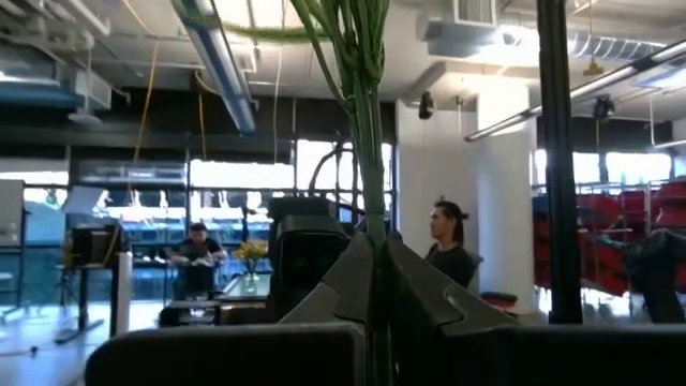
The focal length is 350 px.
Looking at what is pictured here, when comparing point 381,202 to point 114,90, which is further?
point 114,90

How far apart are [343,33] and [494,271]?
4479mm

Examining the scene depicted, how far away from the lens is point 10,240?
128.52 inches

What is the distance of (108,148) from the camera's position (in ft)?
12.54

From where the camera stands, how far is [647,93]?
14.490ft

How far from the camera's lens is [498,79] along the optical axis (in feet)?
13.46

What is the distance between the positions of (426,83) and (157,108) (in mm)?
3152

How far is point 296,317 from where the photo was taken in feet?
0.20

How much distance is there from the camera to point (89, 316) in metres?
3.32

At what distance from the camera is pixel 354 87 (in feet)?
0.33

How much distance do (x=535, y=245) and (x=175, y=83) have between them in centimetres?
466.5

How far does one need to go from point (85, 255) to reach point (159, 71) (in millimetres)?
2041

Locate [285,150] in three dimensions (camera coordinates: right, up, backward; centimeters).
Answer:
(-72.9, 55.1, -417.3)

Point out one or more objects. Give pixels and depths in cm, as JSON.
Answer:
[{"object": "stems", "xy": [369, 161], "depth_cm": 10.2}]

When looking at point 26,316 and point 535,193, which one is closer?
point 26,316

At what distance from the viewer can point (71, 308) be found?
336.9cm

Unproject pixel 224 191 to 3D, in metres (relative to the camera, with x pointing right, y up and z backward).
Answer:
(-1.378, 0.059, -3.923)
